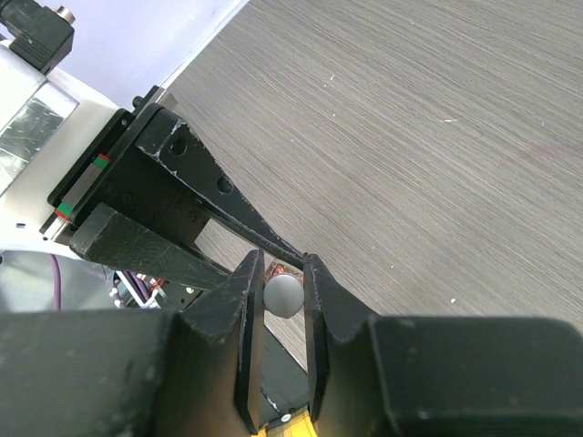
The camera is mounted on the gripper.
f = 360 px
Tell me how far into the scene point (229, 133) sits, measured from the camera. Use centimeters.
It's roughly 58.3 cm from the lens.
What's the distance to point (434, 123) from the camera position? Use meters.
About 0.488 m from the camera.
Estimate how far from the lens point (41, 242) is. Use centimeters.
38.5 cm from the camera.
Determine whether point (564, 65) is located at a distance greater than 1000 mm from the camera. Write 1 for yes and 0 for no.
0
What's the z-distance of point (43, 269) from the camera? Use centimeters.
It's 62.0 cm away.
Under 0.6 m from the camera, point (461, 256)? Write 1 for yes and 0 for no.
1
